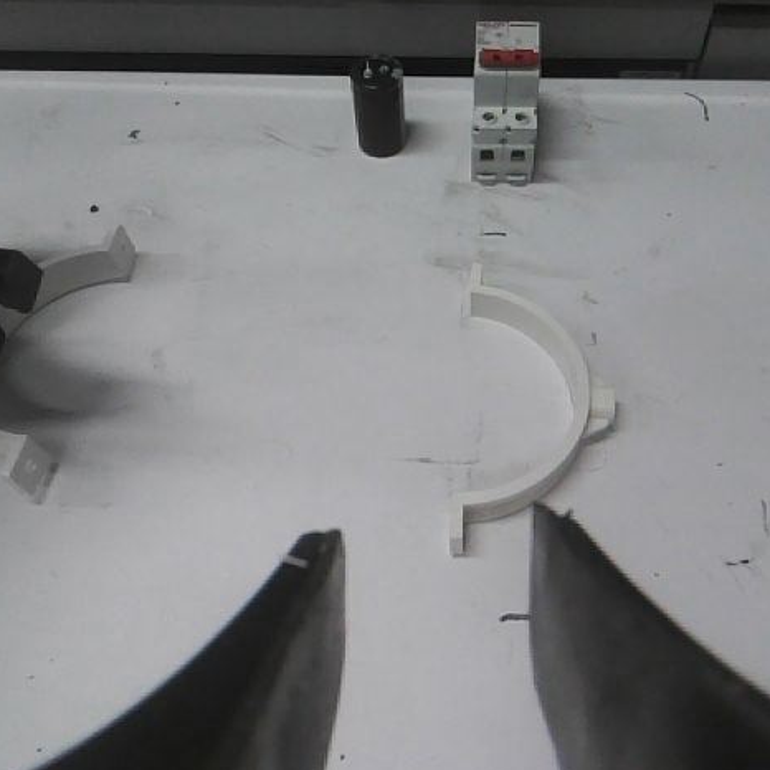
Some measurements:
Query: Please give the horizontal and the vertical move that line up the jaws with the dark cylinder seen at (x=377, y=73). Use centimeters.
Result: 3.3 centimetres left and 6.3 centimetres up, roughly.
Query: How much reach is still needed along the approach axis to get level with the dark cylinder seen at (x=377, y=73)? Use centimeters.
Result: 38.6 centimetres or so.
